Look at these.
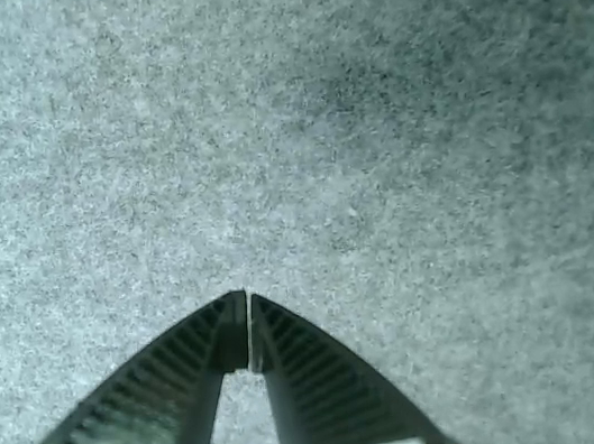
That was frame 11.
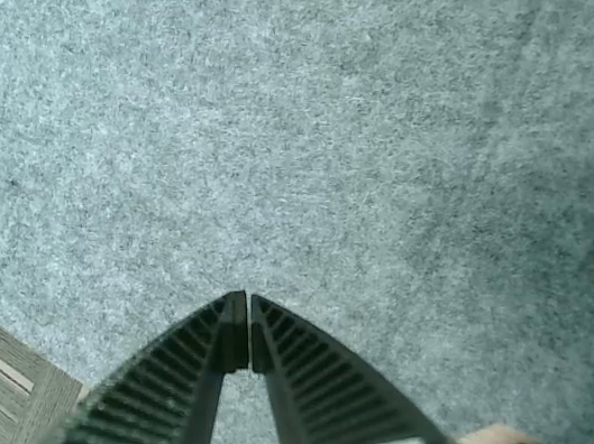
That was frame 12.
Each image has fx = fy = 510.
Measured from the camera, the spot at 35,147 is 28 cm away.
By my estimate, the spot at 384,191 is 22 cm from the camera.
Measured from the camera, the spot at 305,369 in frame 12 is 10 cm away.
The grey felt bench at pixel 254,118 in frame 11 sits 19 cm from the camera.
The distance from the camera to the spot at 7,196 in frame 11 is 20 cm.
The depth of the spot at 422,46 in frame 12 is 22 cm.
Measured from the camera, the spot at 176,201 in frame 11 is 20 cm away.
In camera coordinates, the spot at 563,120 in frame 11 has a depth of 18 cm.
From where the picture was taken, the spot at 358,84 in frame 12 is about 22 cm away.
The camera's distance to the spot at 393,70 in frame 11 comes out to 18 cm.
